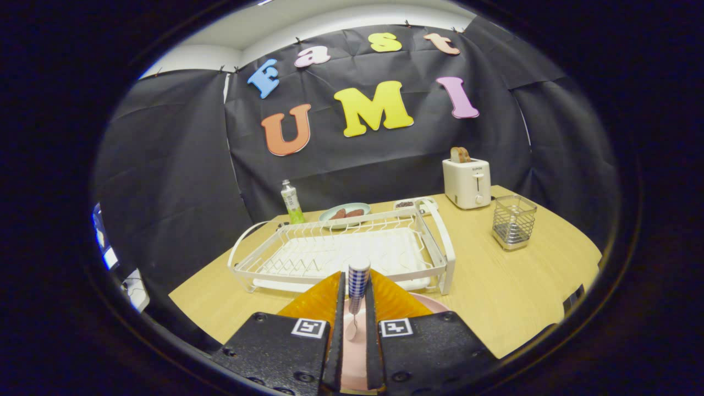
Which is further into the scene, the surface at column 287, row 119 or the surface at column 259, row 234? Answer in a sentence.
Of the surface at column 287, row 119 and the surface at column 259, row 234, the one with the larger depth is the surface at column 287, row 119.
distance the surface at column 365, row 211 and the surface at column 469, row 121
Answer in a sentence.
The 3D distance between the surface at column 365, row 211 and the surface at column 469, row 121 comes to 75.6 cm.
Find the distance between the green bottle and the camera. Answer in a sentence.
The depth of the green bottle is 63.4 cm.
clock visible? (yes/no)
no
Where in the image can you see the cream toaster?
column 467, row 181
